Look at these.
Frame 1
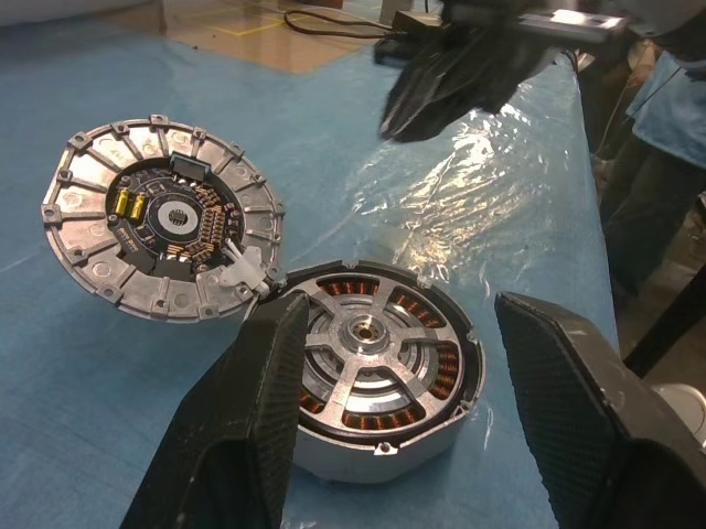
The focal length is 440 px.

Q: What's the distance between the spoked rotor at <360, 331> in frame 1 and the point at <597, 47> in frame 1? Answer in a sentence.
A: A straight line from the spoked rotor at <360, 331> in frame 1 to the point at <597, 47> in frame 1 would be 157 mm long.
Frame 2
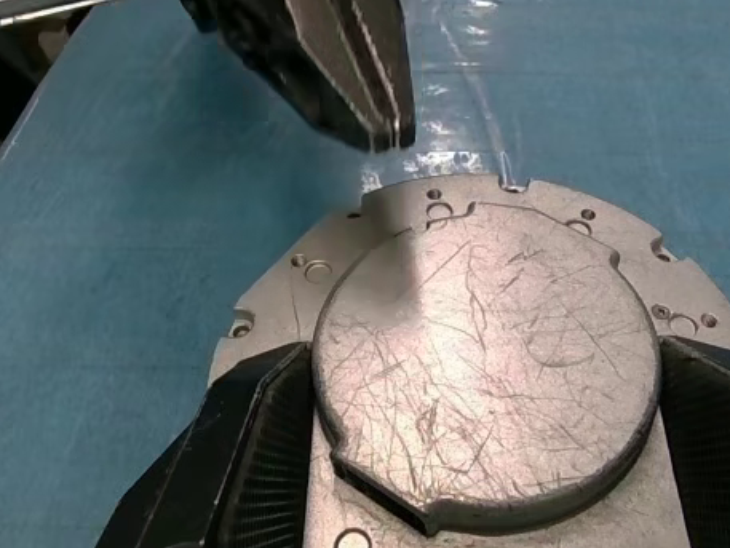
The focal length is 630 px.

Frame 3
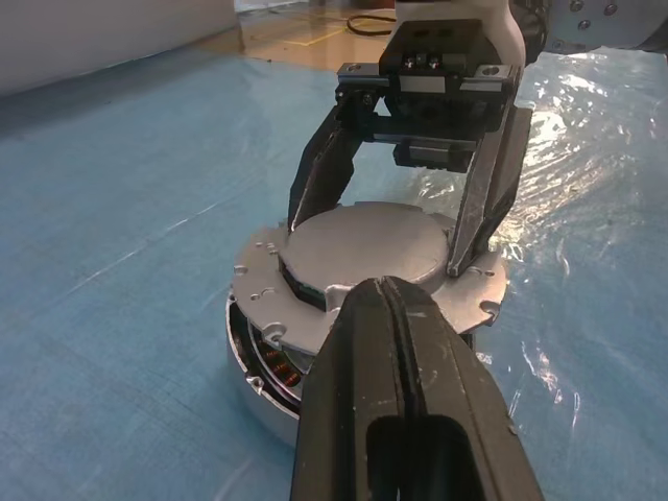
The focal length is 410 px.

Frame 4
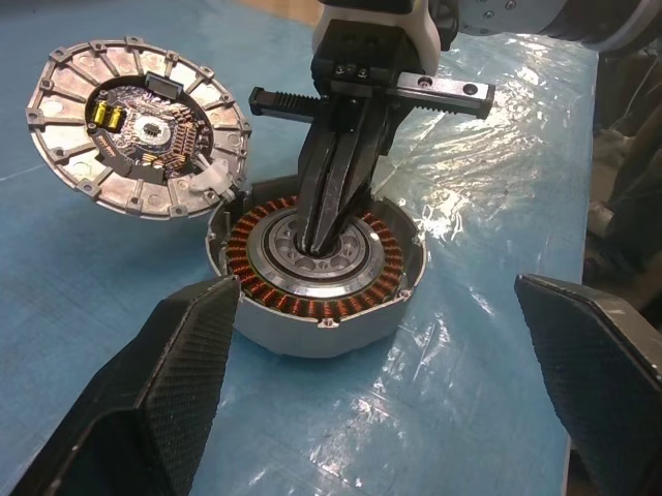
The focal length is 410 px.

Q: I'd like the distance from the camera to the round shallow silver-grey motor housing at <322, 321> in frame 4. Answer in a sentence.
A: The z-distance from the camera to the round shallow silver-grey motor housing at <322, 321> in frame 4 is 149 mm.
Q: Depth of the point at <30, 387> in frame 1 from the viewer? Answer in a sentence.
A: By my estimate, the point at <30, 387> in frame 1 is 175 mm from the camera.
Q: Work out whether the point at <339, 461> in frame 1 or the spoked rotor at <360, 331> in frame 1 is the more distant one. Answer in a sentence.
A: Given the point at <339, 461> in frame 1 and the spoked rotor at <360, 331> in frame 1, the farther one from the lens is the spoked rotor at <360, 331> in frame 1.
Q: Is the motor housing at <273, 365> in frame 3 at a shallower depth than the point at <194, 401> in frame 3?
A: yep
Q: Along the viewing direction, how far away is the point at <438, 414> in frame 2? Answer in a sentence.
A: Along the camera's viewing axis, the point at <438, 414> in frame 2 is 89 mm out.
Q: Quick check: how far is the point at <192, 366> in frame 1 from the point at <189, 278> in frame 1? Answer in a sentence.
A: The vector from the point at <192, 366> in frame 1 to the point at <189, 278> in frame 1 has a length of 47 mm.
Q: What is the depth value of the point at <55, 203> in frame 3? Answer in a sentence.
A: The z-distance from the camera to the point at <55, 203> in frame 3 is 316 mm.
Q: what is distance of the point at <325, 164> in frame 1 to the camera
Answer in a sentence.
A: Measured from the camera, the point at <325, 164> in frame 1 is 375 mm away.
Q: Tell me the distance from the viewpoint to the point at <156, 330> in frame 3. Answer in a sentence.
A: The camera sees the point at <156, 330> in frame 3 at a depth of 210 mm.
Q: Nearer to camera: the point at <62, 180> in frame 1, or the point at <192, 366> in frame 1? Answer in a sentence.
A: The point at <62, 180> in frame 1 and the point at <192, 366> in frame 1 differ in depth, and the closer of them is the point at <62, 180> in frame 1.
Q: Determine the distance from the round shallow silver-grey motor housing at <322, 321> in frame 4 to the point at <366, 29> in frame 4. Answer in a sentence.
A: Measured point to point, the round shallow silver-grey motor housing at <322, 321> in frame 4 and the point at <366, 29> in frame 4 are 129 mm apart.
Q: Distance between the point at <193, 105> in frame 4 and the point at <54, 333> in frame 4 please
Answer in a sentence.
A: Between the point at <193, 105> in frame 4 and the point at <54, 333> in frame 4, the distance is 124 mm.
